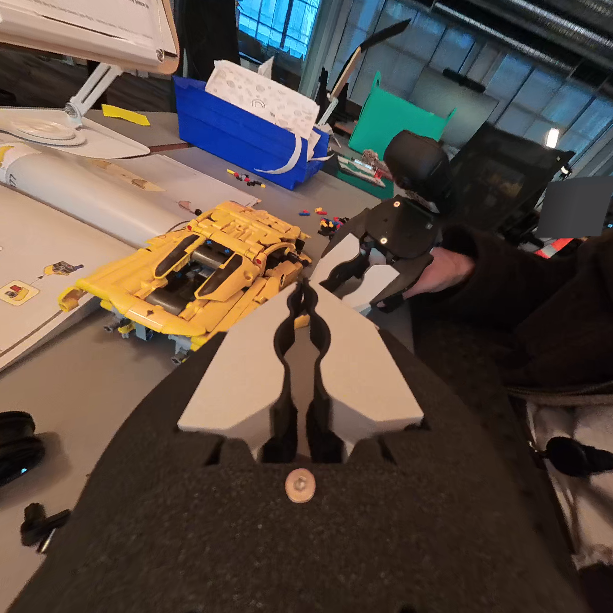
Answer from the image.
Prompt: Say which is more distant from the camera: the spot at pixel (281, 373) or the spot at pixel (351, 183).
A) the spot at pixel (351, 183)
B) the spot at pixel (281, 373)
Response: A)

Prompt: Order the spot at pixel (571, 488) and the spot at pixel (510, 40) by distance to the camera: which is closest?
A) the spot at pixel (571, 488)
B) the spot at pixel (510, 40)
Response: A)

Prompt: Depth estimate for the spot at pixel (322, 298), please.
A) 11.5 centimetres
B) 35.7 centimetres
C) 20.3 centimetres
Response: A)

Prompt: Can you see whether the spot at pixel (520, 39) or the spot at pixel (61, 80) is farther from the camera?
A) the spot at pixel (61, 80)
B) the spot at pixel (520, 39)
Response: B)

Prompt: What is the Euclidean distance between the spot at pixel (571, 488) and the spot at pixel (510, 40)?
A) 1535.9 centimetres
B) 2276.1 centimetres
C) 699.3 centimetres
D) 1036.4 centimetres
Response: C)

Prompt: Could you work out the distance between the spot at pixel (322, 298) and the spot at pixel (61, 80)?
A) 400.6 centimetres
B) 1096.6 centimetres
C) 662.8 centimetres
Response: A)

